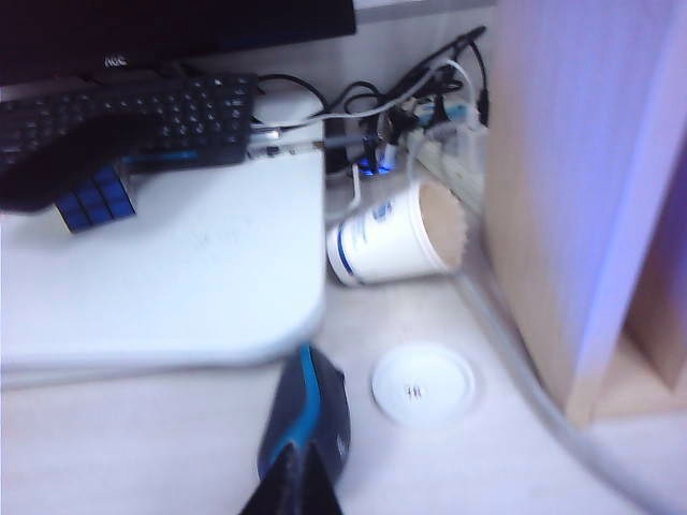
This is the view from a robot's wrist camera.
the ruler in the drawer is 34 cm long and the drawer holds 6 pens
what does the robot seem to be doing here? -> it seems to be reaching for the dark object with the teal stripe on the desk.
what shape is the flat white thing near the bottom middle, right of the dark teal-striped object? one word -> round
Which object lies further away from the lens, the cube at (100,200) or the spot at pixel (392,468)? Answer in a sentence. -> Of the cube at (100,200) and the spot at pixel (392,468), the camera is farther from the cube at (100,200).
Need to know the nearer one: the dark blue mouse at (306,412) or the spot at (64,161). Answer in a sentence. -> The dark blue mouse at (306,412) and the spot at (64,161) differ in depth, and the closer of them is the dark blue mouse.
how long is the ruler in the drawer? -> 34 cm
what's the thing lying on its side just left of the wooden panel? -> a white paper cup
